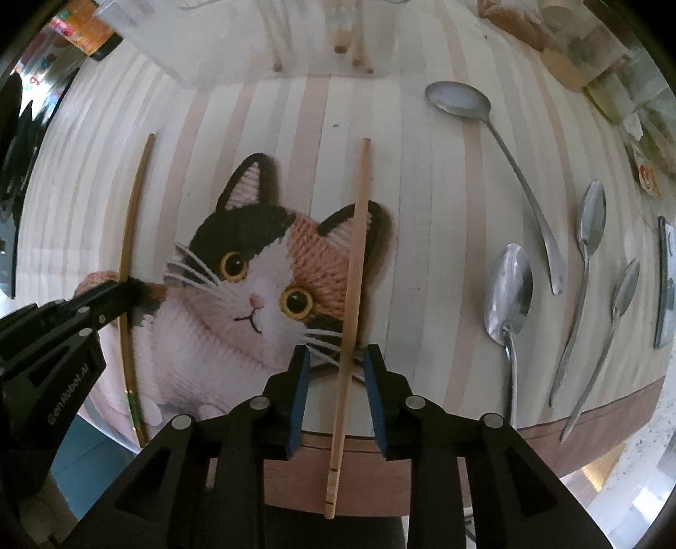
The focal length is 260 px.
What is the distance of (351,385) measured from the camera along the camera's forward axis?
124 millimetres

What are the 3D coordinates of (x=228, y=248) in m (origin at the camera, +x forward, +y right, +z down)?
(0.125, -0.056, -0.020)

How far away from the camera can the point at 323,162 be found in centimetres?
12.2

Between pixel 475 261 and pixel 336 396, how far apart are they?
0.327 feet

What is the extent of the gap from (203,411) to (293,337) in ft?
0.256

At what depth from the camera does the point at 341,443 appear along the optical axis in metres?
0.124

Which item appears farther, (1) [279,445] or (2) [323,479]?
(2) [323,479]

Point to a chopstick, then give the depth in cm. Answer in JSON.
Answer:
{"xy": [352, 295], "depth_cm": 12.3}

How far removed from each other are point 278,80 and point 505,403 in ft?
0.788

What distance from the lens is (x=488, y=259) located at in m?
0.120

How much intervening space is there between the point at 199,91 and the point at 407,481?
0.956 ft

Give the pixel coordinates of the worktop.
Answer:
[659,422]

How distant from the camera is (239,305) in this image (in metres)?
0.126

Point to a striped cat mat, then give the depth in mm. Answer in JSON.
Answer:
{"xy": [262, 139], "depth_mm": 123}

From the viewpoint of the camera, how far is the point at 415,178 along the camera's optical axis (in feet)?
0.393

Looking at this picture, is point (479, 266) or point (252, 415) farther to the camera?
point (479, 266)

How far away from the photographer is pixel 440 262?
4.76 inches

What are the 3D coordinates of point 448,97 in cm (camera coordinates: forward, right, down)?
(11.5, 6.7, -11.4)

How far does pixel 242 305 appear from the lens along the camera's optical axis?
0.126 meters
